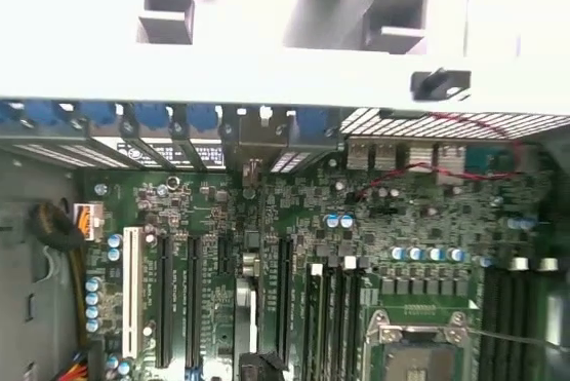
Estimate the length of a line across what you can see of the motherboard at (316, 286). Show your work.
Real size ≈ 27.9 cm
Edge pixels: (87, 277), (491, 293)
Size in pixels = √((491 − 87)² + (293 − 277)²) = 404 px
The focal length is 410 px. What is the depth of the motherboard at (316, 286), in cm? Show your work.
Distance = focal length × real size / size in pixels = 410 × 27.9 / 404 = 28.3 cm
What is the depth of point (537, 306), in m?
0.280
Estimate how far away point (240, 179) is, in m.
0.275
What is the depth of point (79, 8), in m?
0.285
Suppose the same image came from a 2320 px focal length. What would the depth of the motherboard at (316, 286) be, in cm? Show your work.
Distance = focal length × real size / size in pixels = 2320 × 27.9 / 404 = 160.2 cm
